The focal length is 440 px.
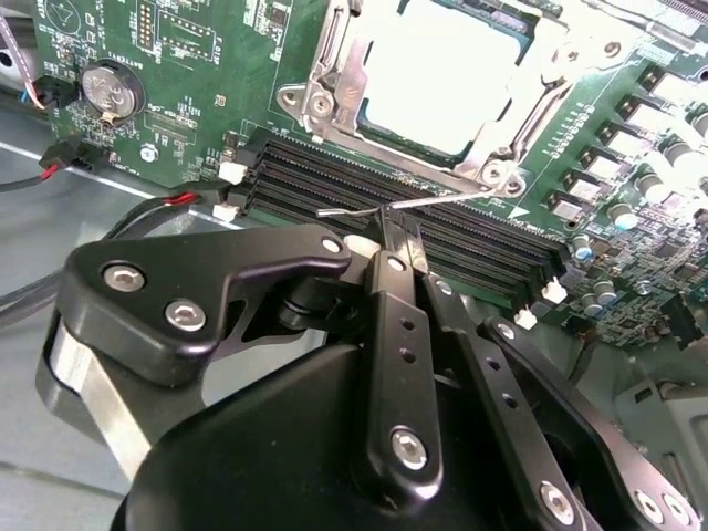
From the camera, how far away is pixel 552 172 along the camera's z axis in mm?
168

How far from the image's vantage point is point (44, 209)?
175 millimetres

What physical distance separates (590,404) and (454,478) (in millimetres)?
50

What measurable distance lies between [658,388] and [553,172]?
10.5cm

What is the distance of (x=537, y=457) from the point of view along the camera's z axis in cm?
7.2

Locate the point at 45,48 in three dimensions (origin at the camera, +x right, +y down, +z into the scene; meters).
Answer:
(-0.116, -0.081, 0.164)

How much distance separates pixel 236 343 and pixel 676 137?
0.535 ft

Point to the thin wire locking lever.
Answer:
[465, 198]

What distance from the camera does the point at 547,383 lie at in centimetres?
10.3

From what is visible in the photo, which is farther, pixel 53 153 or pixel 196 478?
pixel 53 153

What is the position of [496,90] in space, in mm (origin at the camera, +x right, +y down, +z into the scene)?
(47, -57, 144)

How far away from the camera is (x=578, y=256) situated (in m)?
0.183

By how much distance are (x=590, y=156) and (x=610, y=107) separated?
0.017 meters

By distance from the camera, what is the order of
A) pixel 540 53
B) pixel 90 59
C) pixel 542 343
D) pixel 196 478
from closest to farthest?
1. pixel 196 478
2. pixel 540 53
3. pixel 90 59
4. pixel 542 343

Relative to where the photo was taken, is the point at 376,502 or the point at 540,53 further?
the point at 540,53

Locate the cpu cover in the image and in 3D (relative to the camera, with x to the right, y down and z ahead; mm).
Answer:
[329,68], at (-8, -66, 148)

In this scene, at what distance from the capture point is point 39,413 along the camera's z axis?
123 mm

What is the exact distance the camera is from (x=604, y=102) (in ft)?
0.487

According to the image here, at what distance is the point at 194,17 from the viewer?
0.488 ft
